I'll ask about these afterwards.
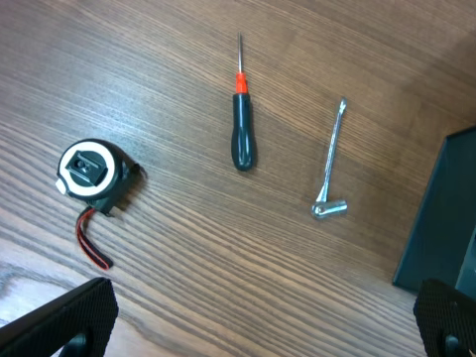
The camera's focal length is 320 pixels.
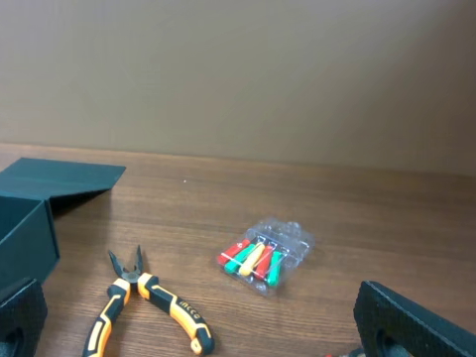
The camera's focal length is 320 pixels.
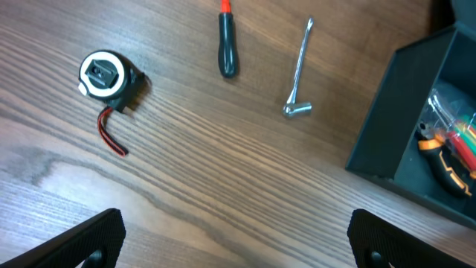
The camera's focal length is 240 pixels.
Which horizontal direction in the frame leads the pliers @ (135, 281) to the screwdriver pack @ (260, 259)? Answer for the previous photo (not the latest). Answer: Right
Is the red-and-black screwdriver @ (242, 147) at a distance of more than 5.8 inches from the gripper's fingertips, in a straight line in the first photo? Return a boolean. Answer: True
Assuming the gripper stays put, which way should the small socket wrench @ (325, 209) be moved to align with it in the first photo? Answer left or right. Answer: Left
